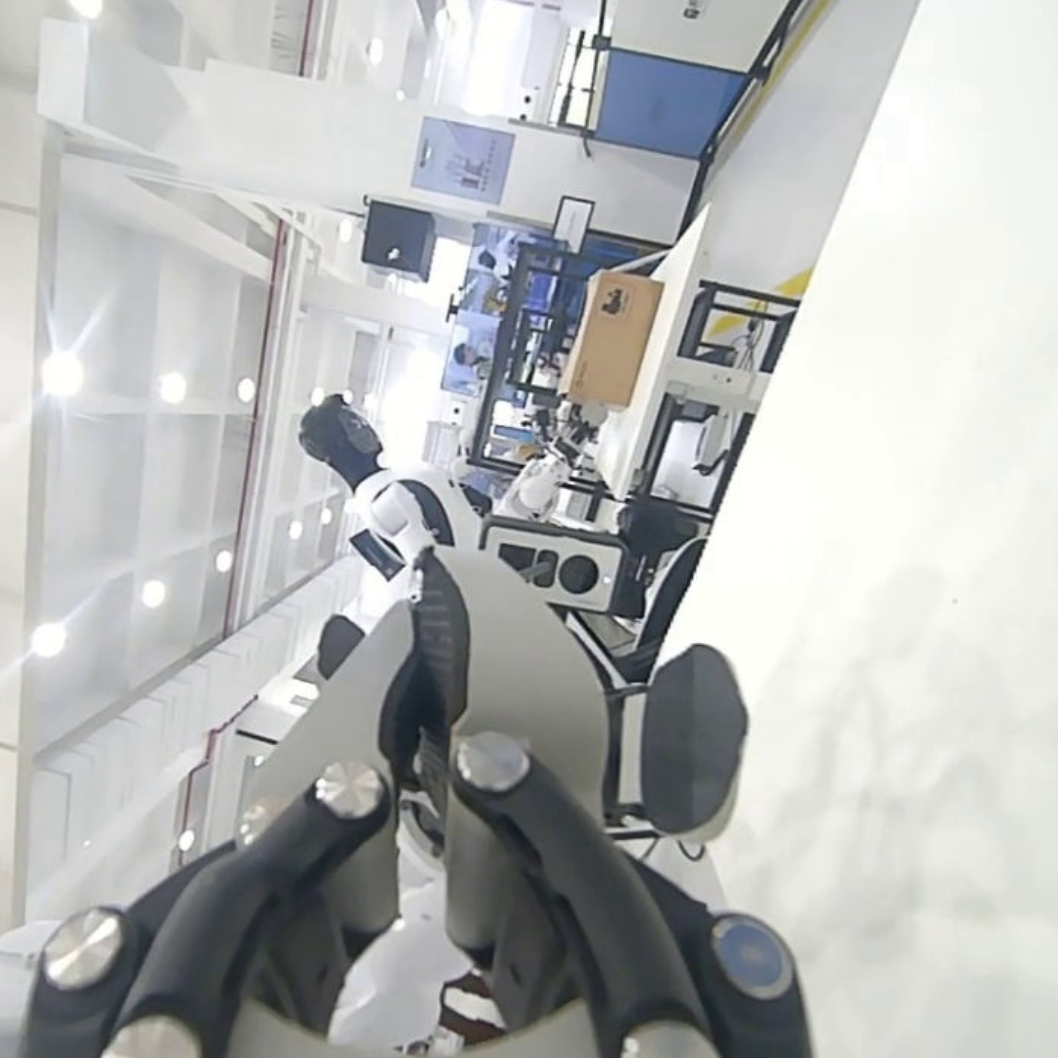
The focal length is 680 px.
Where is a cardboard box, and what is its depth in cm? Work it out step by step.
Pixel: (603, 365)
Opposite edges: (593, 402), (629, 274)
Size in the image = √((629 - 593)² + (402 - 274)²) = 133 px
Physical size ≈ 32.1 cm
Distance from the camera = focal length × physical size / size in the image = 680 × 32.1 / 133 = 164.1 cm
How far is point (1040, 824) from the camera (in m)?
0.198
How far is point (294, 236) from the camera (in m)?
4.826
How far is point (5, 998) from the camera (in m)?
0.483
